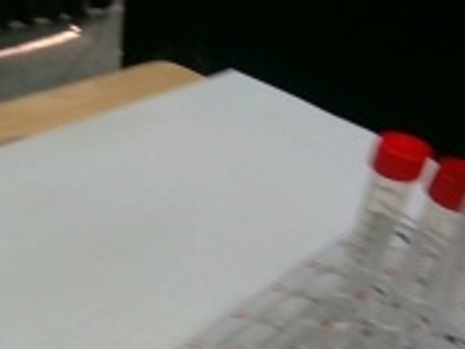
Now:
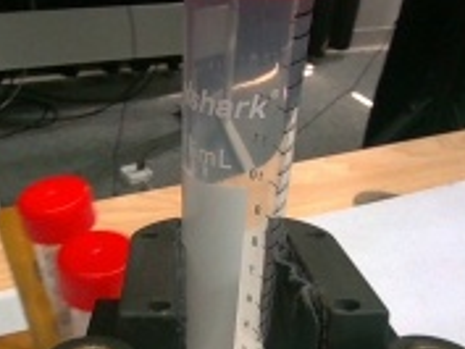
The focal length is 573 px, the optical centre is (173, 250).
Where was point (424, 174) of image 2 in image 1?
[72, 115]
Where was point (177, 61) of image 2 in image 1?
out of view
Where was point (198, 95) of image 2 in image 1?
moved
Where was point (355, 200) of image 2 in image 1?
out of view
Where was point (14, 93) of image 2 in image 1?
out of view
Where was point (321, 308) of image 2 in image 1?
on the gripper
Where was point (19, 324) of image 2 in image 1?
out of view
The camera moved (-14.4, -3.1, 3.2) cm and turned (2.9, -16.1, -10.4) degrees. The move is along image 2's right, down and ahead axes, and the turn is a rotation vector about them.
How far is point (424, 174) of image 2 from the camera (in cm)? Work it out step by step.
Same point in image 1: (72, 115)
Lens distortion: small
Without the rotation = (72, 115) rotated by (-2.9, 16.1, 10.4) degrees = (257, 145)
Disparity in x = 257 - 424 = -167 px
Pixels from centre = 257 - 173 = 84 px
Depth = (focal length * move right - pixels from centre * move ahead) / disparity = (573 * (-14.4) - 84 * 3.2) / (-167) = (-8251.2 - 268.8) / (-167) = -8520 / (-167) = 51.0 cm
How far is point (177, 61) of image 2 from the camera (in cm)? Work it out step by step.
Same point in image 1: out of view, so can't triangulate
Estimated depth ≈ 224.1 cm
